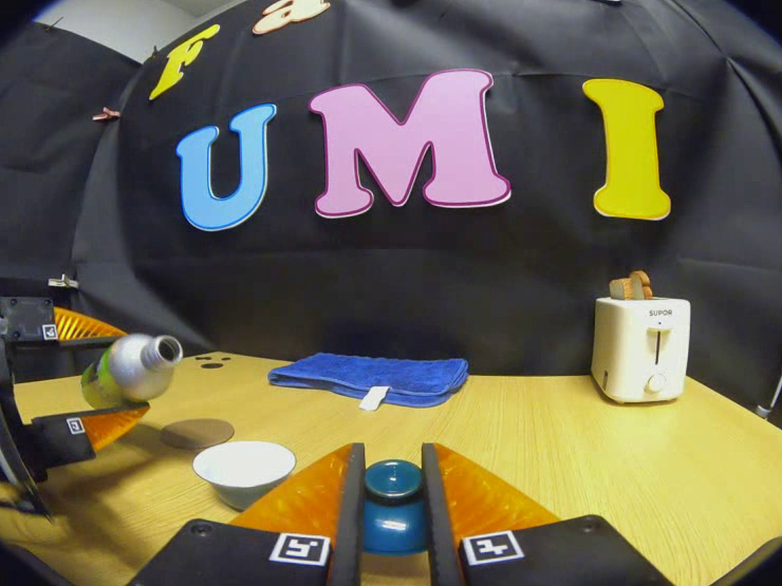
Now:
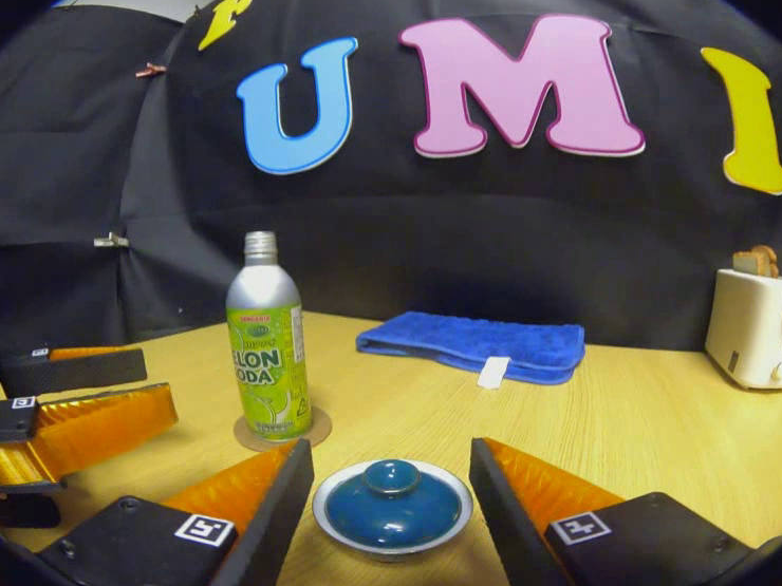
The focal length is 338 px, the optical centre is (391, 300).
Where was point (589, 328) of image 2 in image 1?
[472, 361]
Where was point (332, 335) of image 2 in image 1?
[251, 372]
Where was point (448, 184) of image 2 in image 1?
[343, 241]
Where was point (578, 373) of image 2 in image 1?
[454, 398]
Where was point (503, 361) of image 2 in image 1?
[383, 389]
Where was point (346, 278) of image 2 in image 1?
[263, 323]
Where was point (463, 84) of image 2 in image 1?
[355, 151]
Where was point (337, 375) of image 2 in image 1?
[247, 403]
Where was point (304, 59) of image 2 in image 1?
[232, 123]
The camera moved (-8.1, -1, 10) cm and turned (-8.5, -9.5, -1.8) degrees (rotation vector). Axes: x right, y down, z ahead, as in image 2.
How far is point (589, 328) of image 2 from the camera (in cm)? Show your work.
In image 1: (472, 361)
Lens distortion: too large to triangulate
Depth: about 51.8 cm
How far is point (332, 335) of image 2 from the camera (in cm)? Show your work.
In image 1: (251, 372)
Lens distortion: too large to triangulate
Depth: about 66.6 cm
